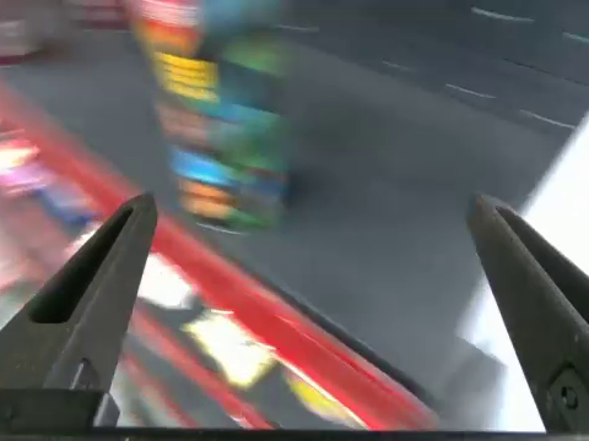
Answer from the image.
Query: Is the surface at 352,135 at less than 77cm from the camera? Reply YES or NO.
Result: YES
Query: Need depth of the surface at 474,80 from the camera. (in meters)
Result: About 0.412m from the camera.
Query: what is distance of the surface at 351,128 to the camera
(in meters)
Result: Estimated at 0.386m.
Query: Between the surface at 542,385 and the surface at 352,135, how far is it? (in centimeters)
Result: About 31.3cm apart.
